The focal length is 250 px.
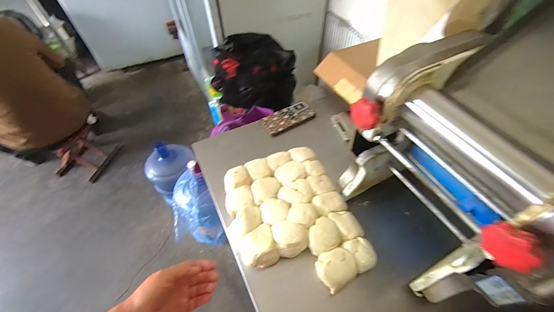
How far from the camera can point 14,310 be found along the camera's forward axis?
3.771 ft

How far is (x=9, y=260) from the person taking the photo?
1.272m

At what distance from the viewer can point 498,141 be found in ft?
0.973

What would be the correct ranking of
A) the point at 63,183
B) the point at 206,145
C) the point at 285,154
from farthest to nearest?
the point at 63,183, the point at 206,145, the point at 285,154

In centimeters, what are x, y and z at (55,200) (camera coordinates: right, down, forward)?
(-134.8, 26.9, 150.9)

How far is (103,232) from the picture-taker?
4.610 ft

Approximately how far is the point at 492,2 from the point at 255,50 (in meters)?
0.847

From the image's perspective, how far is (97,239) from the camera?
137.6cm

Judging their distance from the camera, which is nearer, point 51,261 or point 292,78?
point 292,78

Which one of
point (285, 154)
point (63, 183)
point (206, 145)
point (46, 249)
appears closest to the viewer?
point (285, 154)

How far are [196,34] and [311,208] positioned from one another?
1519mm

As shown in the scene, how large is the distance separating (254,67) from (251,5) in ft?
0.914

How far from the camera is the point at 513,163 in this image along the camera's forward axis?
0.908ft

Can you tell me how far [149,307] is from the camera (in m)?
0.339

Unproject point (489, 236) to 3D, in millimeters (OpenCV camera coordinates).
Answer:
(207, 79, 242)

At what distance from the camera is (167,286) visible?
1.184 ft

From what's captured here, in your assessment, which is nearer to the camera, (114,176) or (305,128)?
(305,128)

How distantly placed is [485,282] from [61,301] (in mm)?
1667

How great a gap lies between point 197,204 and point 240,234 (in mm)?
592

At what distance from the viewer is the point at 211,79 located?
111.5 centimetres

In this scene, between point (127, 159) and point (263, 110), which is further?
point (127, 159)

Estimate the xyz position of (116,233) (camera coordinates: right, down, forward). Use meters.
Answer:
(-0.909, 0.437, 1.401)

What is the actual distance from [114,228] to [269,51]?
1.300m
